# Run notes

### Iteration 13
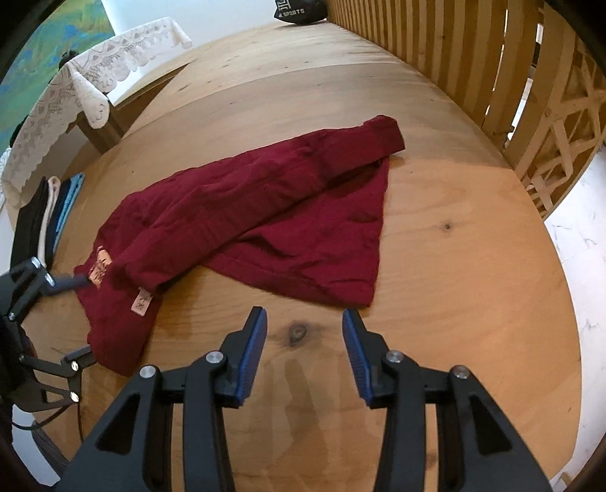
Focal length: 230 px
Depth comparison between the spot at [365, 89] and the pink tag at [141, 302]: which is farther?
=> the spot at [365, 89]
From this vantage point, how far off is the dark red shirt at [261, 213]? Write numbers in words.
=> eighteen centimetres
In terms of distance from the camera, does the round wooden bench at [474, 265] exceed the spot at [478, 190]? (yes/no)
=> no
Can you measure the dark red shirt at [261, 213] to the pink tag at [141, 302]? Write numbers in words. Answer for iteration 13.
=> thirteen centimetres

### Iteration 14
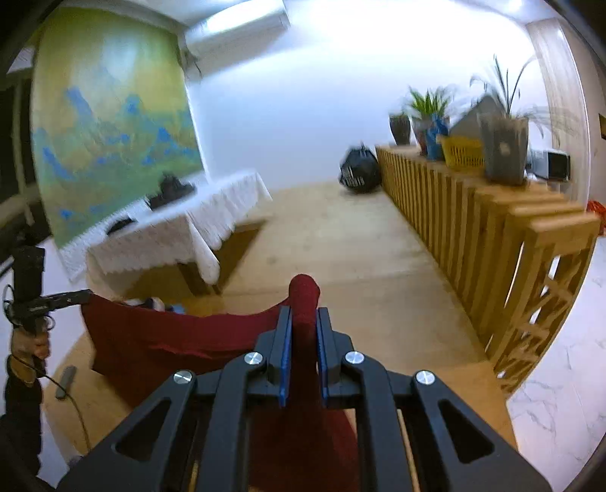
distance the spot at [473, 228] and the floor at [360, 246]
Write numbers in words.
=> forty-five centimetres
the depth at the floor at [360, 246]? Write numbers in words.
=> eighty-one centimetres
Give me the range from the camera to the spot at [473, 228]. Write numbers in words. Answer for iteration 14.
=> forty centimetres

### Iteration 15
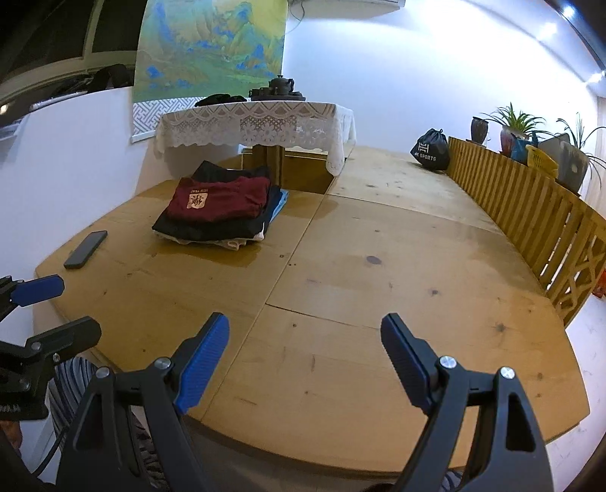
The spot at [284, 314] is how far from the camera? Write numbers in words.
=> thirty-three centimetres
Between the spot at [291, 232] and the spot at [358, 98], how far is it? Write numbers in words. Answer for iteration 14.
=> one hundred twenty-eight centimetres
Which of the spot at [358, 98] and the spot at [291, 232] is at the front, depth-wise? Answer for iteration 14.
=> the spot at [291, 232]
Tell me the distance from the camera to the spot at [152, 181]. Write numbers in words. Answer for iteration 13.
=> twenty-seven centimetres
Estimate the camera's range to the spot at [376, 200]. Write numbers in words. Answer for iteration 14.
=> one hundred twenty-three centimetres
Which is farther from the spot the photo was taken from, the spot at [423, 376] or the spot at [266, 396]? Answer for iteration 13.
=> the spot at [266, 396]
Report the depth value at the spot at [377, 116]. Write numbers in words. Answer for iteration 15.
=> one hundred sixty-five centimetres
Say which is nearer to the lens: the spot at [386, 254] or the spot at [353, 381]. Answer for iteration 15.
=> the spot at [353, 381]
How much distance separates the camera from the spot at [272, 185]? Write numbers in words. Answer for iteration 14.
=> one hundred ninety-two centimetres
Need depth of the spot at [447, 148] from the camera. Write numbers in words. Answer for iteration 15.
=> one hundred twenty-five centimetres
